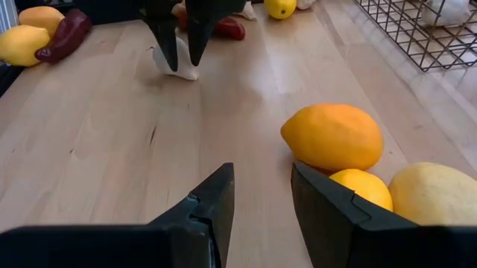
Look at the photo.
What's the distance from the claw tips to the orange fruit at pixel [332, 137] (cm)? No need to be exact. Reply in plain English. Approximately 10 centimeters.
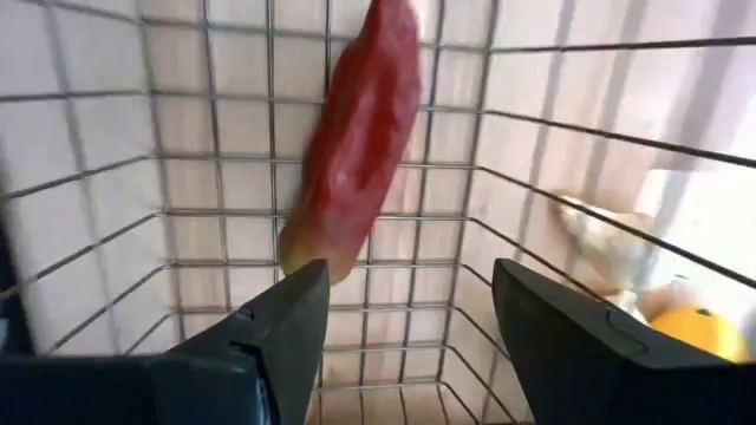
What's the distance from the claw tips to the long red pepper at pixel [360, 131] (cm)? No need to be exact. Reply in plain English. Approximately 7 centimeters.
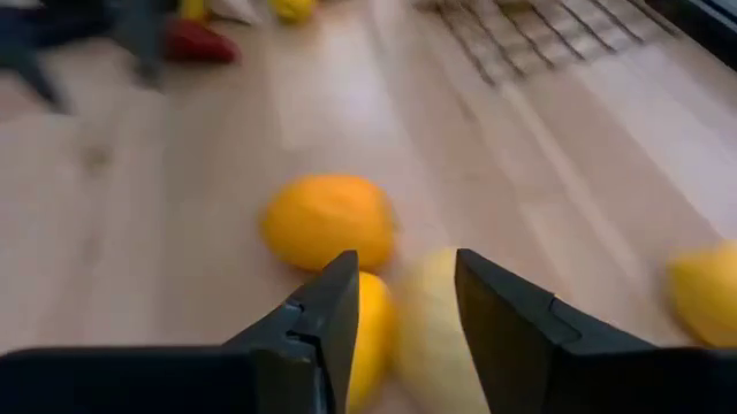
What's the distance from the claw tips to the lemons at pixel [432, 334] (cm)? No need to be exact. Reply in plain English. Approximately 6 centimeters.
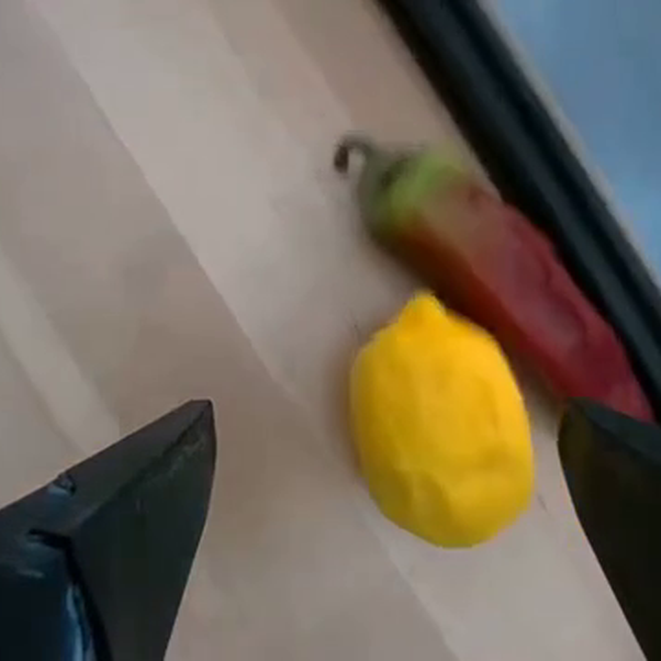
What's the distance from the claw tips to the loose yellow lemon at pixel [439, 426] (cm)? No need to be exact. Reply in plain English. Approximately 4 centimeters.
